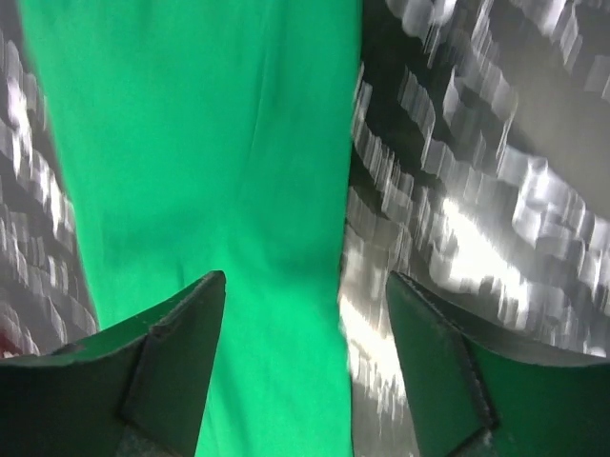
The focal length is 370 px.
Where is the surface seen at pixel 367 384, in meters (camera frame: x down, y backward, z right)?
(0.109, -0.266, 0.042)

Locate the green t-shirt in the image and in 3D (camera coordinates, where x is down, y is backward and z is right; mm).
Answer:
(192, 143), at (-58, -243, -76)

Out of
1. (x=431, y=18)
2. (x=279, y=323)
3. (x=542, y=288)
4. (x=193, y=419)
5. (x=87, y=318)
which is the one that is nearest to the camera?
(x=193, y=419)

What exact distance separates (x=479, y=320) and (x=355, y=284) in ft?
0.50

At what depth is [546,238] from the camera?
21.1cm

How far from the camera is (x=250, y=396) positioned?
0.29 meters

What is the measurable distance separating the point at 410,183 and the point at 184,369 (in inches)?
6.45

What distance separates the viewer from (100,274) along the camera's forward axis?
0.29 metres

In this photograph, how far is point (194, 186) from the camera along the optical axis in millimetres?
251

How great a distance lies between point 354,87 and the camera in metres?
0.21

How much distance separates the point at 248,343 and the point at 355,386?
84 millimetres

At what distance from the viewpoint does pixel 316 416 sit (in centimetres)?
28.1

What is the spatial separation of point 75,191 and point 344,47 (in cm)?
22.0

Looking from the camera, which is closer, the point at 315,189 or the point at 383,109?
the point at 383,109

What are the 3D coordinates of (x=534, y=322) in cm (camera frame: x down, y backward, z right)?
(5.5, -22.6, 13.8)

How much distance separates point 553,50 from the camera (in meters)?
0.18

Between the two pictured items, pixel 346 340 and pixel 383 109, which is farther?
pixel 346 340

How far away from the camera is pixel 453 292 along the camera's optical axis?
233 millimetres
